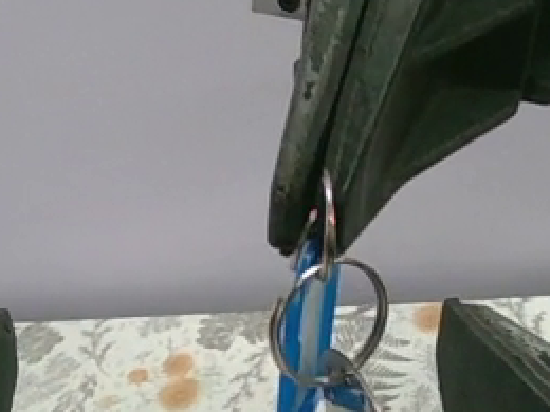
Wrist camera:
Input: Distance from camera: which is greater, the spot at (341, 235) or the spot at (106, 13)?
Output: The spot at (106, 13)
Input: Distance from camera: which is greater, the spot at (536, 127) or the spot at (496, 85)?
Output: The spot at (536, 127)
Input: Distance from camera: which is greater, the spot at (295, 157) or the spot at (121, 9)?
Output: The spot at (121, 9)
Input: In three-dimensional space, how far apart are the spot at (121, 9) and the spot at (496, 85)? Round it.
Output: 24 inches
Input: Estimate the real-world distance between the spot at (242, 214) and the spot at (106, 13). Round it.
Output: 9 inches
